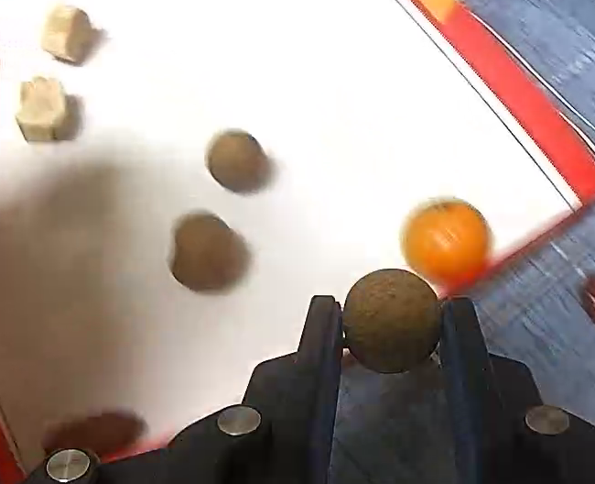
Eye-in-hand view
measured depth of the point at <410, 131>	25 cm
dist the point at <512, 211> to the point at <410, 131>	6 cm
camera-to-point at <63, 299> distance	19 cm
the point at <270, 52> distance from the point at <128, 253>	12 cm
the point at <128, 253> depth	20 cm
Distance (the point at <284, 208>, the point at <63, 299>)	9 cm
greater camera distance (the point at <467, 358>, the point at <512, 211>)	the point at <512, 211>
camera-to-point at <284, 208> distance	22 cm
